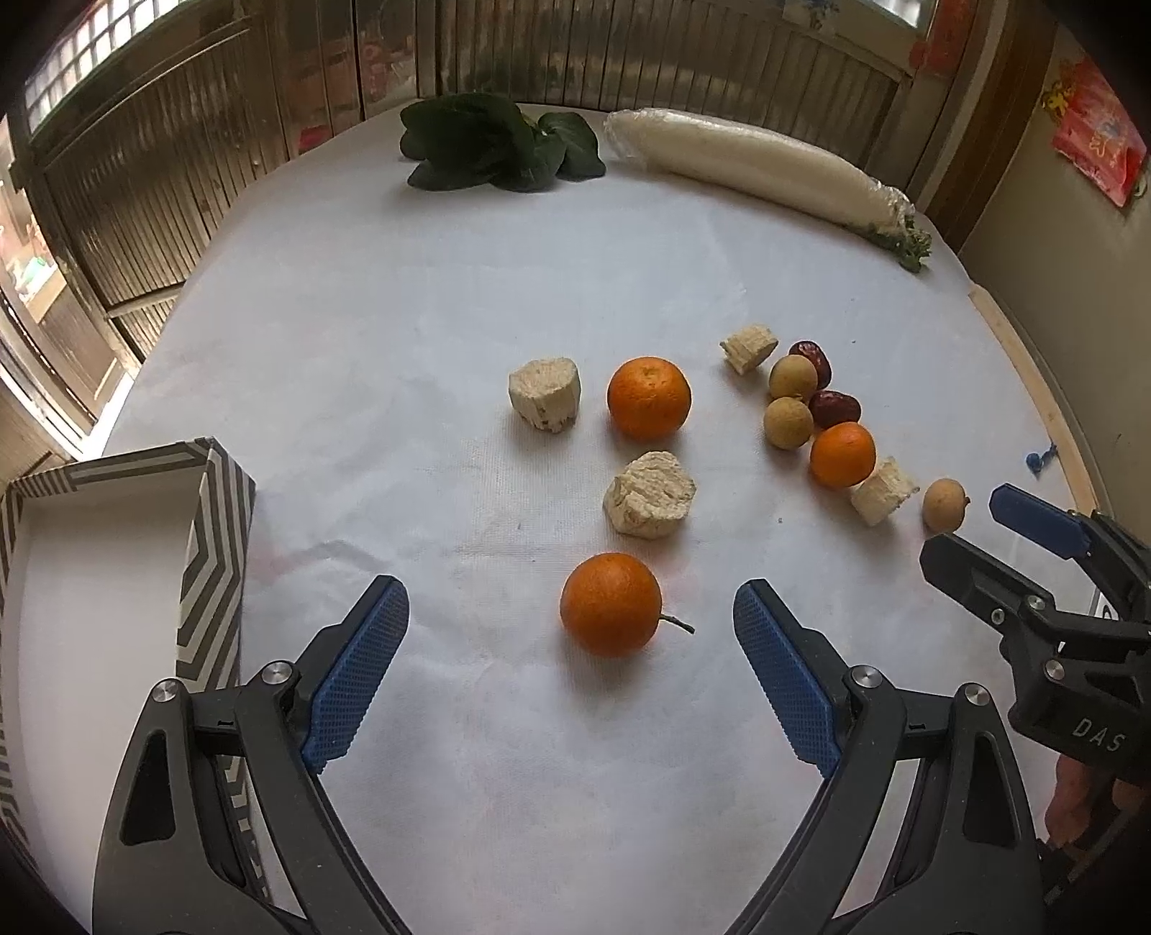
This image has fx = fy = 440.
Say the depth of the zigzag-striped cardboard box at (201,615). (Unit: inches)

Maybe 4.0in.

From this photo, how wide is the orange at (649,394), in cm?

My estimate is 3.3cm.

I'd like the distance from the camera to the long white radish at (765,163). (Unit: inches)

That's 11.3in.

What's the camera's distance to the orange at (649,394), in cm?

About 16.3cm.

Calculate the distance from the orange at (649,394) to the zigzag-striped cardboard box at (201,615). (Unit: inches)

My estimate is 7.0in.

